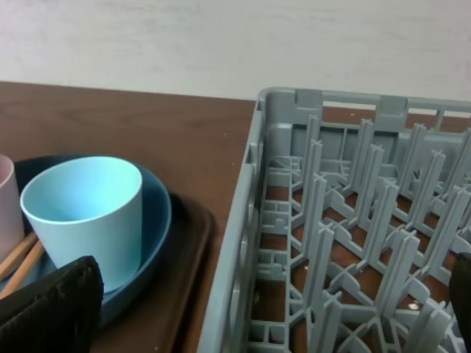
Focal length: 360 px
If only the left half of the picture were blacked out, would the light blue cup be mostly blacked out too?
yes
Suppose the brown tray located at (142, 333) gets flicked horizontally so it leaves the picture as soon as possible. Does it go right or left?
left
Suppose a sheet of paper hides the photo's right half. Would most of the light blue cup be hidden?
no
